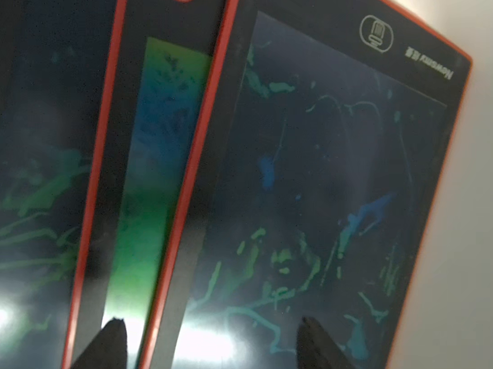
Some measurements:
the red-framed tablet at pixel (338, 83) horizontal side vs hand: right
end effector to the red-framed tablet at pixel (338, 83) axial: 73 mm
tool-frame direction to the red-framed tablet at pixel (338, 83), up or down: up
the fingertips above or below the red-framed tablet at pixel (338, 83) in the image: below
